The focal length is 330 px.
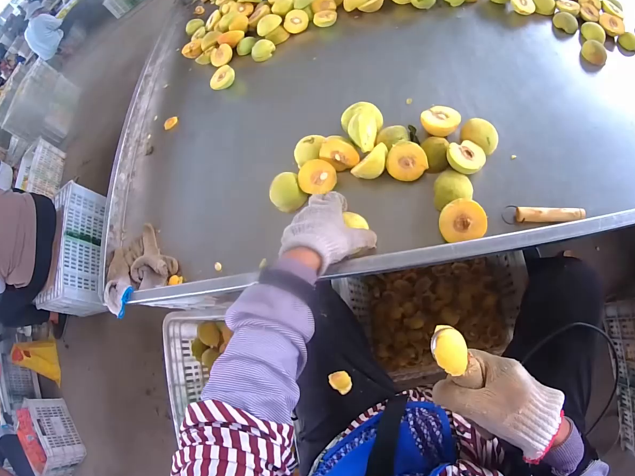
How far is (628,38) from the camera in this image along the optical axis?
0.37 m

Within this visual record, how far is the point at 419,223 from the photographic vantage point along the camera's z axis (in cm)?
50.1

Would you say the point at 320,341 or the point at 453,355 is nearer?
the point at 453,355

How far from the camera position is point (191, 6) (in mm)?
952

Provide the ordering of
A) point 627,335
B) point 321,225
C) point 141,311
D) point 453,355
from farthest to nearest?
point 141,311 > point 627,335 > point 321,225 > point 453,355

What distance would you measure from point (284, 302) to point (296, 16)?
66.7cm

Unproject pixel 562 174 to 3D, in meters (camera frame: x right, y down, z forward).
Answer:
(0.385, -0.101, 0.410)

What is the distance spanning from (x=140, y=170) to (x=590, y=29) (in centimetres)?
111.1

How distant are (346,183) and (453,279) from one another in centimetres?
41.2

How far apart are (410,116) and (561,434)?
20.05 inches

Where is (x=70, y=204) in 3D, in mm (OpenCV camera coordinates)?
(-1070, -132, 1111)

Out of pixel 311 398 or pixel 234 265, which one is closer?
pixel 311 398

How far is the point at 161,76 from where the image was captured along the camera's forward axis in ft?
2.77

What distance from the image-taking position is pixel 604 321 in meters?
0.62

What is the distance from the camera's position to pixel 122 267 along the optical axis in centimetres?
63.4

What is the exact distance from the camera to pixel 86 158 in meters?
1.59

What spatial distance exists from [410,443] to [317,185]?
396 mm

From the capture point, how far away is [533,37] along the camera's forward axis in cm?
47.8

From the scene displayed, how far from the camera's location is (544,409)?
19.9cm

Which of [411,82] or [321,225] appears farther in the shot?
[411,82]

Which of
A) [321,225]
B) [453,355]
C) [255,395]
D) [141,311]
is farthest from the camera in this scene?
[141,311]

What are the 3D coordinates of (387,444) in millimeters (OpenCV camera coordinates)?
(75, 251, 336)

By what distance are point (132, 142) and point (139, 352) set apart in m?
0.80
